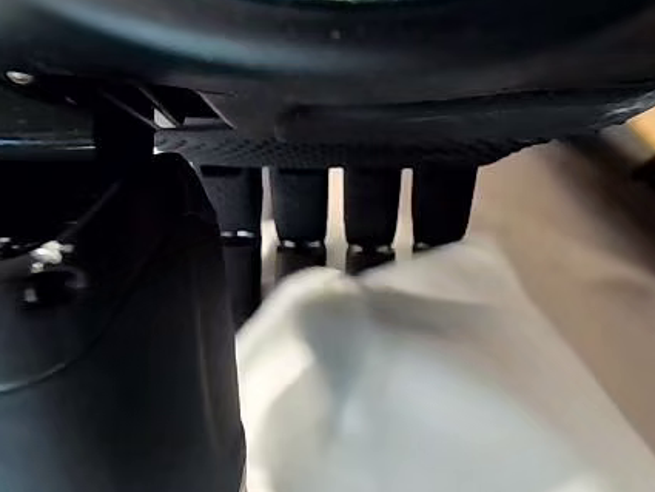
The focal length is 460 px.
* **the point at (293, 2) depth:** 4.6 centimetres.
* **depth reading for the point at (359, 452):** 10.4 centimetres.
* **camera-to-point at (312, 306) distance:** 12.3 centimetres.
* **camera-to-point at (466, 461) distance:** 10.5 centimetres.
* **the point at (412, 36)/the point at (518, 437) closer to camera:** The point at (412, 36).
* **point-to-point distance the point at (359, 452)–the point at (293, 2):** 9.2 centimetres.
* **depth reading for the point at (68, 363):** 4.6 centimetres.
